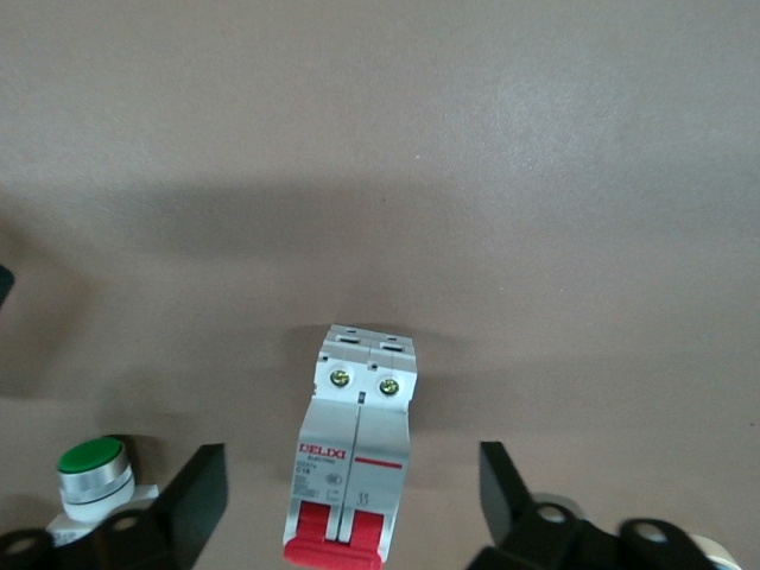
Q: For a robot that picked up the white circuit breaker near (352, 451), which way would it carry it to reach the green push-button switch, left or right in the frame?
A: Left
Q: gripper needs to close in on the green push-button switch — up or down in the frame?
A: Down
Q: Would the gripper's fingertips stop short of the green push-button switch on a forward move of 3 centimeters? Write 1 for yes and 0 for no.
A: 1
